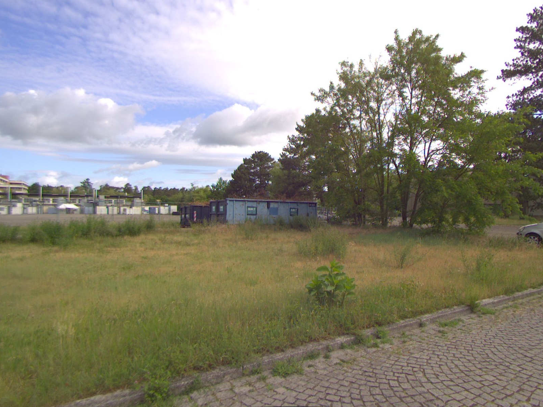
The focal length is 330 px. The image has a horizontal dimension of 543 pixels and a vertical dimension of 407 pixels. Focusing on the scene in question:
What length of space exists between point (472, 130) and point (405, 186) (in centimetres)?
515

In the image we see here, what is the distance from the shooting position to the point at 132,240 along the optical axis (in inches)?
508

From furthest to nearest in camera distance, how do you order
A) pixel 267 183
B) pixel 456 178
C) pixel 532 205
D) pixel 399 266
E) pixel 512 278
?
1. pixel 267 183
2. pixel 532 205
3. pixel 456 178
4. pixel 399 266
5. pixel 512 278

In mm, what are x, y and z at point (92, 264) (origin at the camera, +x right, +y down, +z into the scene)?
(-4344, 1430, 8486)

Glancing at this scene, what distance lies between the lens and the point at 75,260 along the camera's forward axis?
896 centimetres

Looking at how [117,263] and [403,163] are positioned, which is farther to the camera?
[403,163]

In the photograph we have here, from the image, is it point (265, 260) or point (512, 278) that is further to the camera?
point (265, 260)

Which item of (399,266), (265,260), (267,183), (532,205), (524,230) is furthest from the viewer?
(267,183)

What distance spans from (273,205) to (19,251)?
1264cm

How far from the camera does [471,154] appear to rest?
13400 millimetres

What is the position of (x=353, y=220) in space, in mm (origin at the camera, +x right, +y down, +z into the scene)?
(5212, 1040, 20795)

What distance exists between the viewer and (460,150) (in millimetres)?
13853

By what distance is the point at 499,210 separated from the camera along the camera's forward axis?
1337cm

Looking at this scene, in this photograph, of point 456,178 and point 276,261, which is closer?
point 276,261

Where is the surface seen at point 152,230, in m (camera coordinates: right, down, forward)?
(-5.35, 1.16, 15.48)

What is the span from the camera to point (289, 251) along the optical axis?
10519mm

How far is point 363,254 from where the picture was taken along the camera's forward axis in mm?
9998

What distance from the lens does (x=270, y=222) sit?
1926 cm

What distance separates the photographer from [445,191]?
12.7m

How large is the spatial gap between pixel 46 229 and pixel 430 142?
17.8 meters

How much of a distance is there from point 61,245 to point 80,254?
221 cm

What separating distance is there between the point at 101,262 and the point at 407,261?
786cm

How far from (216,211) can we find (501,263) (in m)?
14.9
